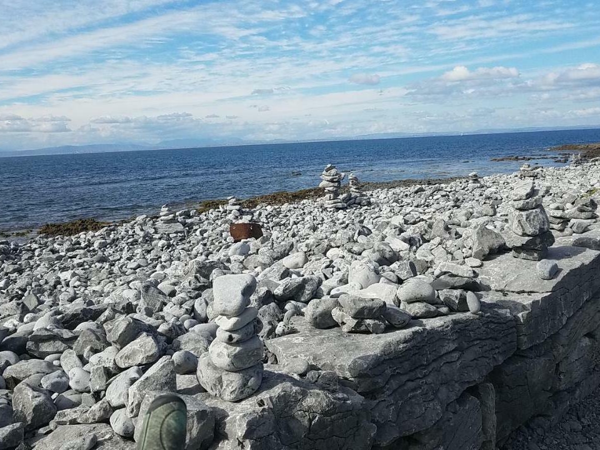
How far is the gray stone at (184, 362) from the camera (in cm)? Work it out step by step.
Endpoints: (171, 359), (198, 359)
True span: about 25.5 cm
Apparent span = 198 - 171 = 27 px
Focal length: about 500 px
Distance from the camera = focal length * true span / apparent span = 500 * 25.5 / 27 = 472.2 cm
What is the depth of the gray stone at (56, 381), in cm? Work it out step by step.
Endpoints: (40, 381), (69, 381)
True span: about 29.8 cm
Apparent span = 69 - 40 = 29 px
Distance from the camera = focal length * true span / apparent span = 500 * 29.8 / 29 = 513.8 cm
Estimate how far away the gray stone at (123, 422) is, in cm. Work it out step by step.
Endpoints: (125, 407), (125, 437)
True span: about 23.5 cm
Apparent span = 437 - 407 = 30 px
Distance from the camera = focal length * true span / apparent span = 500 * 23.5 / 30 = 391.7 cm
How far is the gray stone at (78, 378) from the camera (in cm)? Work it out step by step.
Endpoints: (79, 367), (79, 392)
True span: about 25.8 cm
Apparent span = 392 - 367 = 25 px
Distance from the camera = focal length * true span / apparent span = 500 * 25.8 / 25 = 516.0 cm
